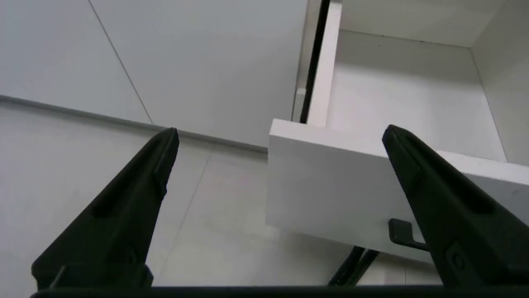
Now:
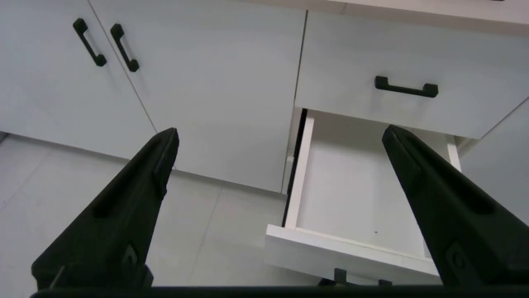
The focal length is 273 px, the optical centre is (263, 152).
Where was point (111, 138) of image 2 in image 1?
[69, 81]
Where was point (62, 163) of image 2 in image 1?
[18, 126]
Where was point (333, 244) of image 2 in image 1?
hidden
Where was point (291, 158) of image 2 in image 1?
[303, 90]
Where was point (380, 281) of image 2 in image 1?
hidden
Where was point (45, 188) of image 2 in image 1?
out of view
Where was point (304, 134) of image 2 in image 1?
[329, 23]
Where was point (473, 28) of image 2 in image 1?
out of view
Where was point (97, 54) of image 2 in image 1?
out of view
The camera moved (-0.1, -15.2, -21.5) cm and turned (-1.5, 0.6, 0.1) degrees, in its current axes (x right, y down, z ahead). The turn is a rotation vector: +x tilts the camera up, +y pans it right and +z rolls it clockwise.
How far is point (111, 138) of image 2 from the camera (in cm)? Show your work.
Match in image 1: (69, 81)
Lens distortion: small
With the camera's turn undone = (69, 81) rotated by (1.5, -0.6, -0.1) degrees = (63, 73)
Shift in y = 73 - 138 = -65 px
Pixels from centre = 73 - 152 = -79 px
Depth = (focal length · move down - pixels from centre · move ahead) / shift = (273 · (-15.2) - (-79) · (-21.5)) / (-65) = (-4149.6 - 1698.5) / (-65) = -5848.1 / (-65) = 90.0 cm
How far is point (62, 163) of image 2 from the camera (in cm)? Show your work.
Match in image 1: (18, 126)
Lens distortion: small
With the camera's turn undone = (18, 126) rotated by (1.5, -0.6, -0.1) degrees = (12, 119)
Shift in x = 12 - 62 = -50 px
Pixels from centre = 12 - 263 = -251 px
Depth = (focal length · move right - pixels from centre · move ahead) / shift = (273 · (-0.1) - (-251) · (-21.5)) / (-50) = (-27.3 - 5396.5) / (-50) = -5423.8 / (-50) = 108.5 cm
